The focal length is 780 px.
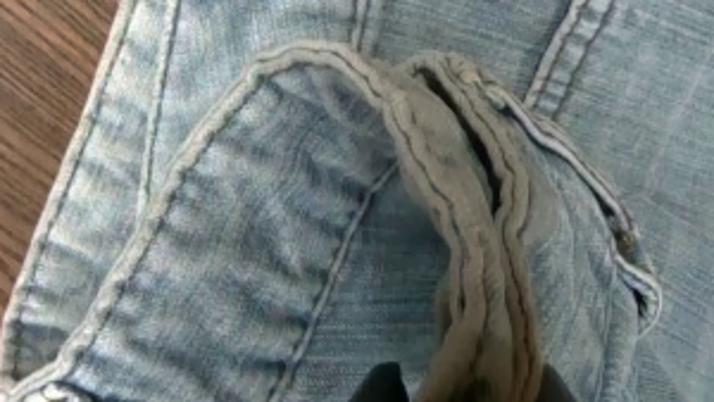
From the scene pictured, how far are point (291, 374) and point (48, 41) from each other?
0.281ft

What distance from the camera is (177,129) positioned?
165mm

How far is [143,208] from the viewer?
0.547 ft

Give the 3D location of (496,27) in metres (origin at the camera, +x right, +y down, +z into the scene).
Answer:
(0.032, -0.040, 0.172)

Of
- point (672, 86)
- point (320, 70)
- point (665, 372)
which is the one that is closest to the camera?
point (320, 70)

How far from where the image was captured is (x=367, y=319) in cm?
17.7

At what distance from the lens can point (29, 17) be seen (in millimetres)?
160

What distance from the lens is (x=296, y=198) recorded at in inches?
6.58

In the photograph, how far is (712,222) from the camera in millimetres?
208

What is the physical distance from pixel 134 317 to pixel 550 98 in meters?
0.103

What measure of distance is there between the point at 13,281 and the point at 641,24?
15.3 centimetres

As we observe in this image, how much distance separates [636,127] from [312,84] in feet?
0.284

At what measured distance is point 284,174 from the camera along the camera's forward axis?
165 mm

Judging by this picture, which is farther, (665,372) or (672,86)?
(665,372)

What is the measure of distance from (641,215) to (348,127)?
0.088 metres

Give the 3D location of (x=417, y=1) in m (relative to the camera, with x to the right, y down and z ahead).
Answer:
(0.013, -0.044, 0.165)

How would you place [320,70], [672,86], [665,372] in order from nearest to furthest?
1. [320,70]
2. [672,86]
3. [665,372]

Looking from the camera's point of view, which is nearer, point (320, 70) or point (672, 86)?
point (320, 70)

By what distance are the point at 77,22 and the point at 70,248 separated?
1.82 inches

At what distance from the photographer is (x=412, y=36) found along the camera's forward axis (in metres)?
0.167

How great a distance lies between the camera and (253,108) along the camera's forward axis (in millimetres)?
161

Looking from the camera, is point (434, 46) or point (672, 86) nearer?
point (434, 46)

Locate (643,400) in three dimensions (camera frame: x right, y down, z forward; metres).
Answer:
(0.082, 0.057, 0.216)
